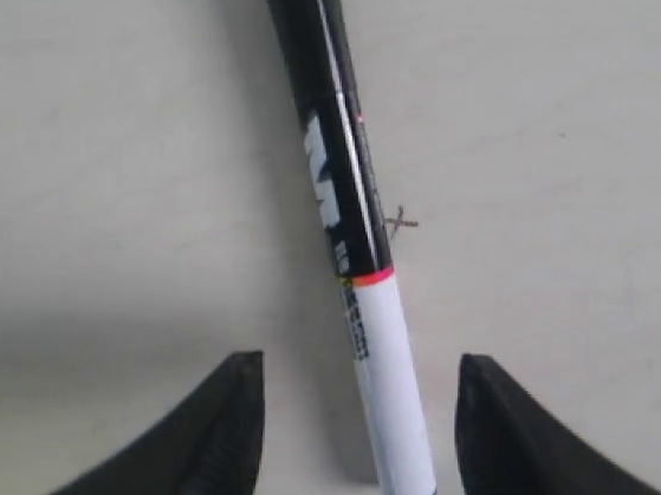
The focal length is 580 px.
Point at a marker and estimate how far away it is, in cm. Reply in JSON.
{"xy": [308, 17], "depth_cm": 12.6}
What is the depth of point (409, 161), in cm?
14.2
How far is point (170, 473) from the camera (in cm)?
7.3
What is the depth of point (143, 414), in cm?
16.9
